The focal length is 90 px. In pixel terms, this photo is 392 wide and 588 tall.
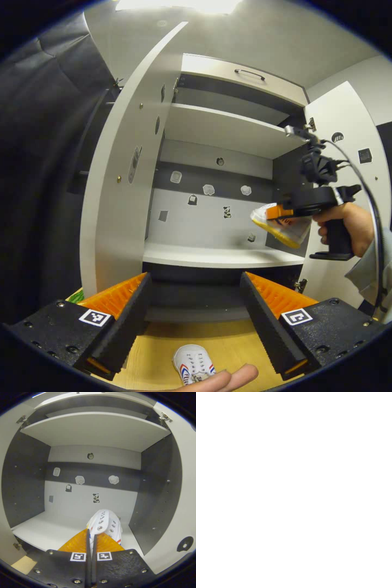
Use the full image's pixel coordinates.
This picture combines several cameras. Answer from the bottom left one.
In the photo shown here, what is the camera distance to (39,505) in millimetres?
398

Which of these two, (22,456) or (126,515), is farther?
(126,515)

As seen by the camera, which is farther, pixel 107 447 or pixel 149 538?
pixel 107 447

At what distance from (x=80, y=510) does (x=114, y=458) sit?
35.3 centimetres

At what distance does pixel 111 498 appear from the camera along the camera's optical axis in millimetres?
421

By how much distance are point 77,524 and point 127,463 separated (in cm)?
41.5

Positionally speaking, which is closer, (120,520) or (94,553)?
(94,553)

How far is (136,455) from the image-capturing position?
38.6 centimetres

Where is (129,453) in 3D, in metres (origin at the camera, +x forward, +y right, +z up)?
(0.385, 0.162, 0.209)

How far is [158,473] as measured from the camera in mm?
231

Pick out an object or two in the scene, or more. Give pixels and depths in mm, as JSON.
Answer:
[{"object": "grey-and-white shoe cabinet", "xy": [25, 481], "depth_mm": 269}]

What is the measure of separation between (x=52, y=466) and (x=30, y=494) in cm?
20.5

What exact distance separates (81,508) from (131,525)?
280 millimetres

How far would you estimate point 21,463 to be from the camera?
22.4cm

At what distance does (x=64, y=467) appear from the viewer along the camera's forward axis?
1.351ft

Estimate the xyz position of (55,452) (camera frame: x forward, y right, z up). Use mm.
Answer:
(394, -228, 238)

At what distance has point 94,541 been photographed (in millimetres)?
95

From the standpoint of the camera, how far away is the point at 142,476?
0.37m
